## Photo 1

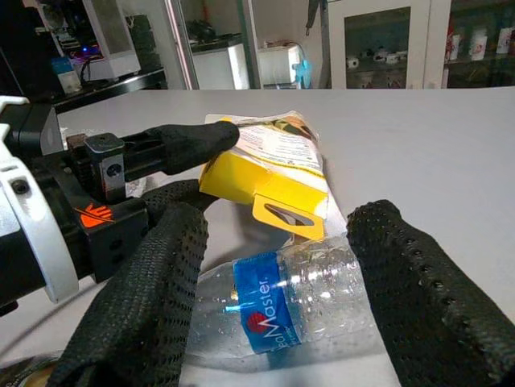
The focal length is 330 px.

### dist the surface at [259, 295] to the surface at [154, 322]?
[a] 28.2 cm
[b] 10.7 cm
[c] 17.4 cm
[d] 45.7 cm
b

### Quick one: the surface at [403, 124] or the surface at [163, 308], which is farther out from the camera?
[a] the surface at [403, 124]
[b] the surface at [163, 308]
a

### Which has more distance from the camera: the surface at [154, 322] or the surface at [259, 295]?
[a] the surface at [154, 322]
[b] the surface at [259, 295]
b

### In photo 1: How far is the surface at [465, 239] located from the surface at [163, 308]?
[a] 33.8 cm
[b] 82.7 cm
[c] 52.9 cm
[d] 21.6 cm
d

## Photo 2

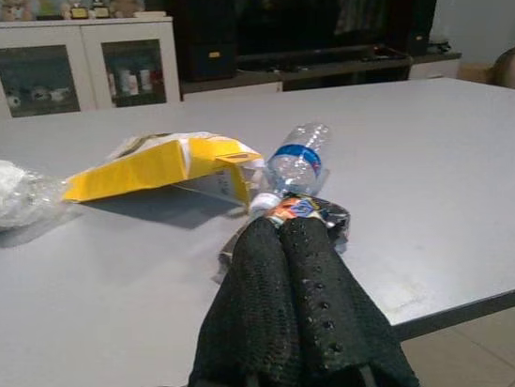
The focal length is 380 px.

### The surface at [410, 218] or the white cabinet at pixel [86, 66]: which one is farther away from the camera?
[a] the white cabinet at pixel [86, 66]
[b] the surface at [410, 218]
a

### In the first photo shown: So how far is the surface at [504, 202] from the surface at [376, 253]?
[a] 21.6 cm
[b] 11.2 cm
a

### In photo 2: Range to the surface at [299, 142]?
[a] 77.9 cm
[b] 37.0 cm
b

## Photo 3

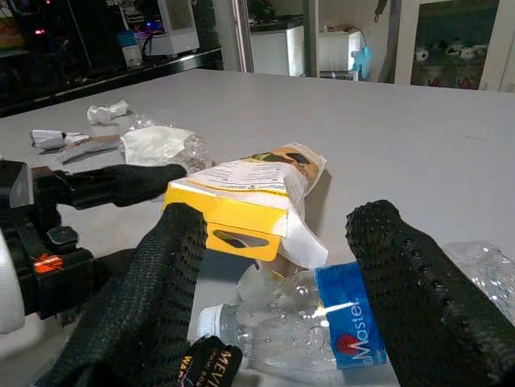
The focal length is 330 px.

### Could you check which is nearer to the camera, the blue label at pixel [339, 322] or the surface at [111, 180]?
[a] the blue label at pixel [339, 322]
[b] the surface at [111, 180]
a

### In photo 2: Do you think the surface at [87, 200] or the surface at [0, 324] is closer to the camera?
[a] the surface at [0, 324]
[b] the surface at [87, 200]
a

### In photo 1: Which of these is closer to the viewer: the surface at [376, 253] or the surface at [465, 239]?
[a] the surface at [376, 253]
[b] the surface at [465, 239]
a

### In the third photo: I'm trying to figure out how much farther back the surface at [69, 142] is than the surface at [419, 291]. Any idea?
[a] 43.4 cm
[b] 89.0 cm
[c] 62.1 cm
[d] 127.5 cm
a

